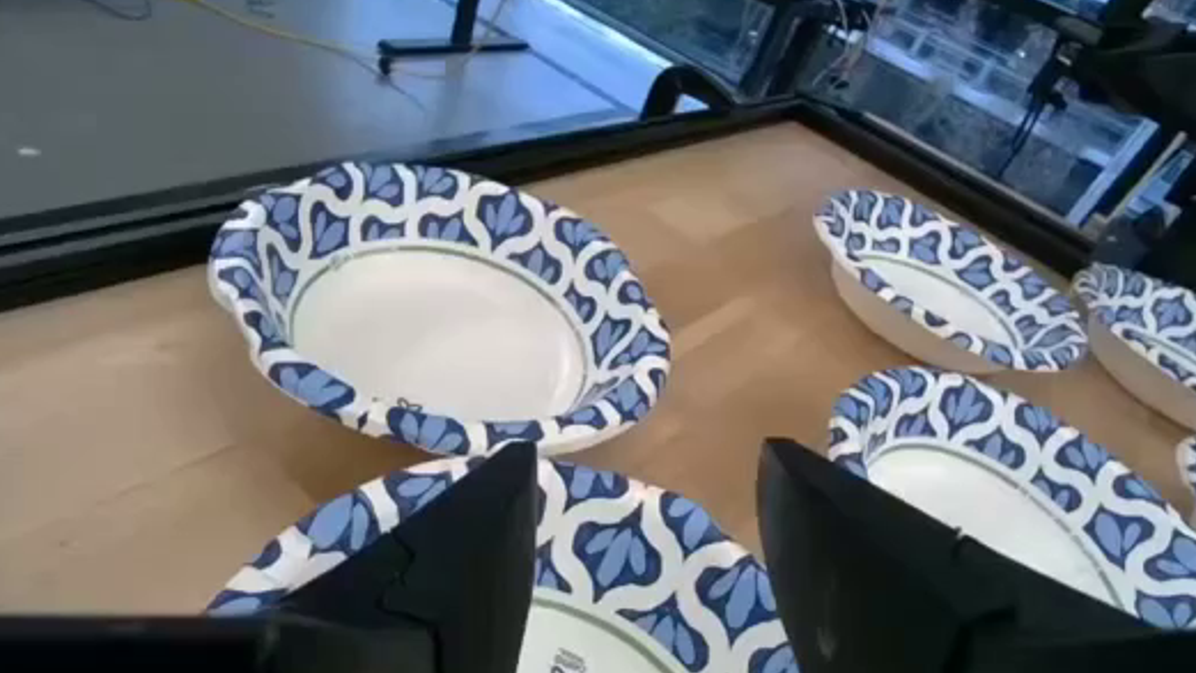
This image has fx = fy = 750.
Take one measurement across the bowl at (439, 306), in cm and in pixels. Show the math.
Real size ≈ 17.9 cm
Edge pixels: (212, 246), (667, 374)
Size in pixels = √((667 − 212)² + (374 − 246)²) = 473 px
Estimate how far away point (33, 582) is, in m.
0.21
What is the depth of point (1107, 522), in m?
0.34
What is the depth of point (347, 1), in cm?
298.6
